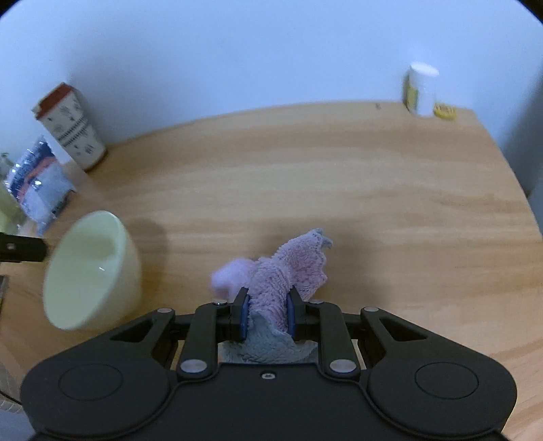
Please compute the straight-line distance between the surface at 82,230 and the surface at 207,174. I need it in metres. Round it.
Roughly 0.16 m.

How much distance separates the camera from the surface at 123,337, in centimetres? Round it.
Somewhere near 7 cm.

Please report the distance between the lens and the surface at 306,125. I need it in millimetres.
Estimated at 298 mm.

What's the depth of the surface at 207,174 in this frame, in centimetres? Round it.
That's 29 cm.

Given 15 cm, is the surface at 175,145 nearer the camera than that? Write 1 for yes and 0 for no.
0

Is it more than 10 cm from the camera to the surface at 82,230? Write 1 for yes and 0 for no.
1

